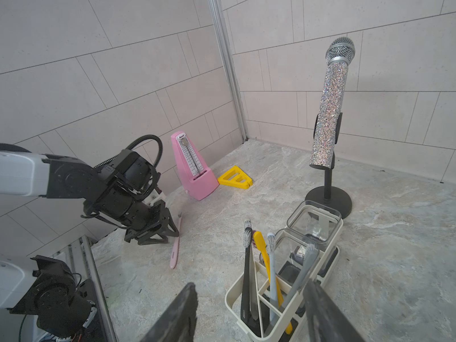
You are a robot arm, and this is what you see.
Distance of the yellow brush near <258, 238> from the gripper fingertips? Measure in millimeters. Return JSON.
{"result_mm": 153}
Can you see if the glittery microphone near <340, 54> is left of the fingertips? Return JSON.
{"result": false}
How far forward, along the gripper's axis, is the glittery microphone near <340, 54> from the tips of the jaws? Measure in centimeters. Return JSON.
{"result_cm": 34.8}
